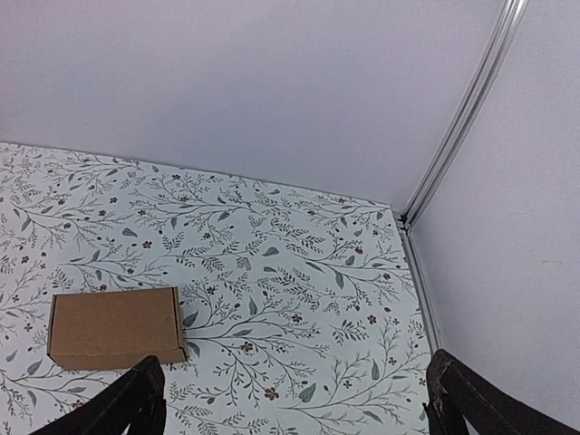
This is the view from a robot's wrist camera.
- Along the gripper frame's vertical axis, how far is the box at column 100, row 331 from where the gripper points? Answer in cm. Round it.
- down: 17 cm
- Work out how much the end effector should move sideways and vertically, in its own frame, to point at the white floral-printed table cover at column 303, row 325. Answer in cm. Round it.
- right: 2 cm, then down: 25 cm
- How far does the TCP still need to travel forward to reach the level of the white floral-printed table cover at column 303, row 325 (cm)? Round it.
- 27 cm
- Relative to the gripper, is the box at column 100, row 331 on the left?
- yes
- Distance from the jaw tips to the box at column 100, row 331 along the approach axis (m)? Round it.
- 0.16 m
